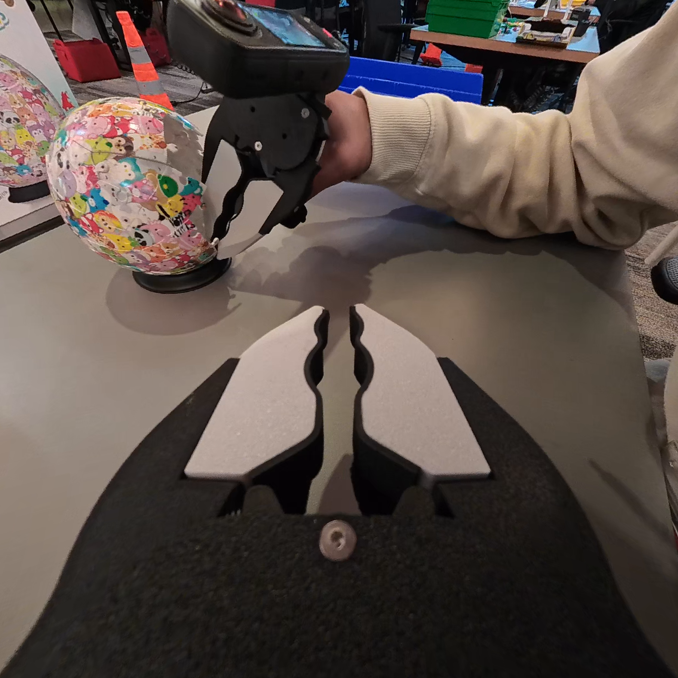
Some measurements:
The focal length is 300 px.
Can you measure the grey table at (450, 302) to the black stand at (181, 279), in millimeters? Best guess: 250 millimeters.
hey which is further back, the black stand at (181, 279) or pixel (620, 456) The black stand at (181, 279), it's more distant.
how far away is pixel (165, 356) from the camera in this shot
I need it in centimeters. I'd estimate 23.4 centimeters.
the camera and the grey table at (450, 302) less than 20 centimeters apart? no
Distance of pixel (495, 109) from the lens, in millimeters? The depth is 281 millimeters.
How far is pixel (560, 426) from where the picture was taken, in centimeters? Roughly 21.0 centimeters from the viewpoint.
